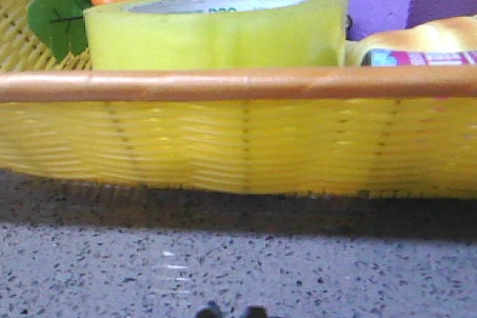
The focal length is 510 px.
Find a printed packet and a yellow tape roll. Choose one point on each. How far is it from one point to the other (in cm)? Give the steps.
Printed packet: pixel (461, 56), depth: about 19.3 cm
Yellow tape roll: pixel (214, 27), depth: about 18.3 cm
Offset across the image: about 9.2 cm
Depth offset = 19.3 - 18.3 = 1.0 cm
Straight-line distance = sqrt(offset across the image^2 + depth offset^2) = sqrt(9.2^2 + 1.0^2) = 9.3 cm
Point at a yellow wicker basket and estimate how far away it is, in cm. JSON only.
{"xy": [221, 143], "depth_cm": 17.7}
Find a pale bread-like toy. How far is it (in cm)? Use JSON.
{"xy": [440, 34], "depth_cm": 23.7}
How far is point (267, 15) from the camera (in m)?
0.186
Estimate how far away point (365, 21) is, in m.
0.304
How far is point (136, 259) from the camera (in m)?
0.195
